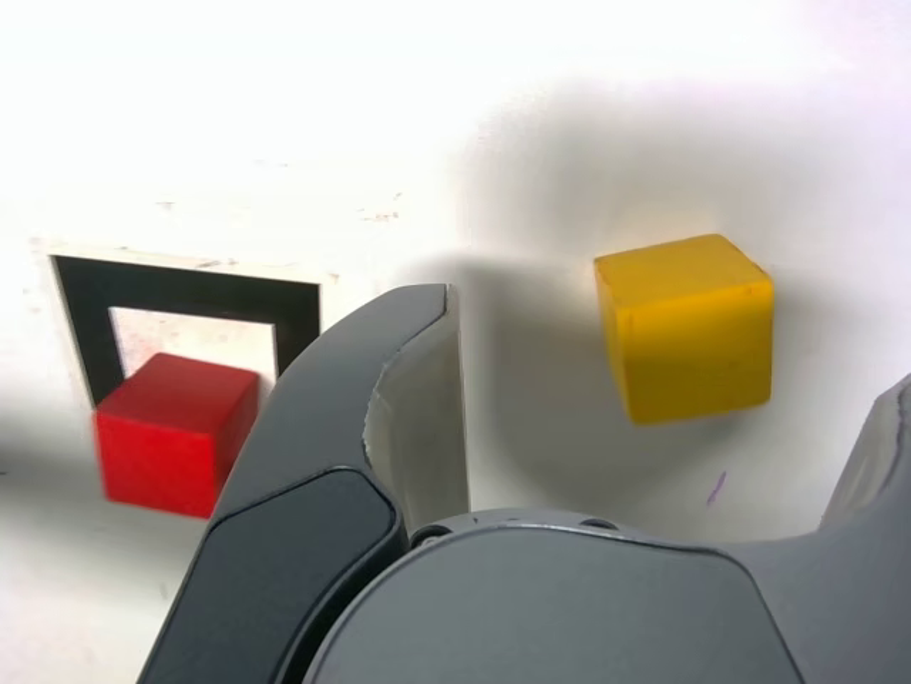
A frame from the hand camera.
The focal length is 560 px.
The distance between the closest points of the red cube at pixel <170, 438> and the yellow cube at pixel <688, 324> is 12.7 cm.
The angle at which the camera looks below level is 61°.
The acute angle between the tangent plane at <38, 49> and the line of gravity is 90°.
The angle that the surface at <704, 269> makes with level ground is 88°.
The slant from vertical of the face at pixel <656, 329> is 87°.
